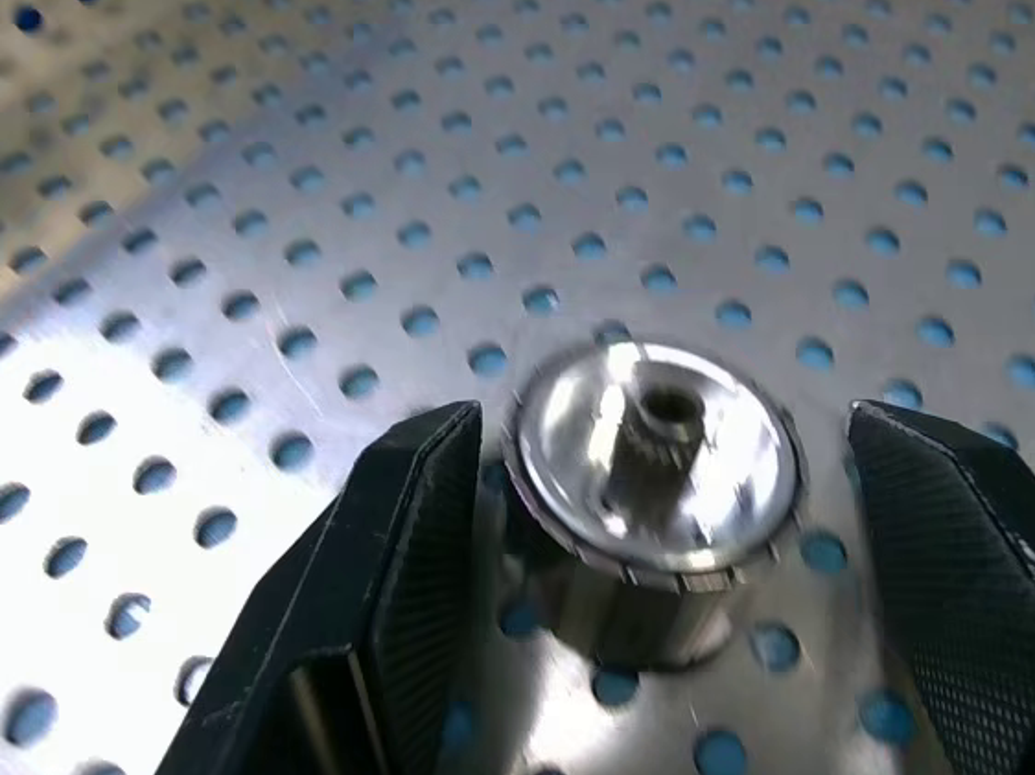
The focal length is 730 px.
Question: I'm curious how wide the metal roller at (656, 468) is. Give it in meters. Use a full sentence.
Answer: For the metal roller at (656, 468), the width is 0.033m.

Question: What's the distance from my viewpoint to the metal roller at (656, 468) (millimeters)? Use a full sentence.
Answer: Seen from the camera, the metal roller at (656, 468) lies at a depth of 84mm.

